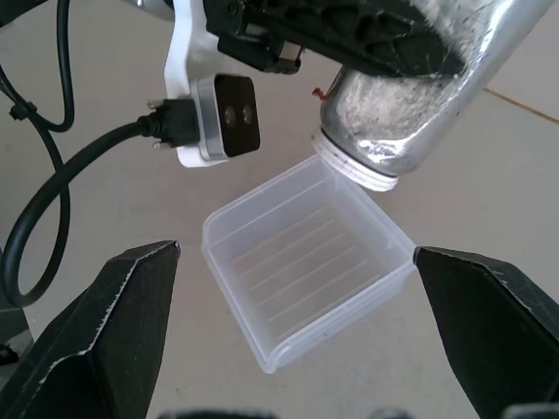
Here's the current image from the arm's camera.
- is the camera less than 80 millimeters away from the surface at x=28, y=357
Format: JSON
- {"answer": true}
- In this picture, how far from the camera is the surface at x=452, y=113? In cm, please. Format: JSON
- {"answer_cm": 14.7}
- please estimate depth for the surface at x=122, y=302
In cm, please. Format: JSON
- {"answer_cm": 6.6}
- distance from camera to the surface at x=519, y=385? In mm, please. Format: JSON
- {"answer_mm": 68}
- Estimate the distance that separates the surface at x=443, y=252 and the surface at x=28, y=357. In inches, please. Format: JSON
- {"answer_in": 3.3}
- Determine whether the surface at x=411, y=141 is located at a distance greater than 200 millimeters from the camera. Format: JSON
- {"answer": false}
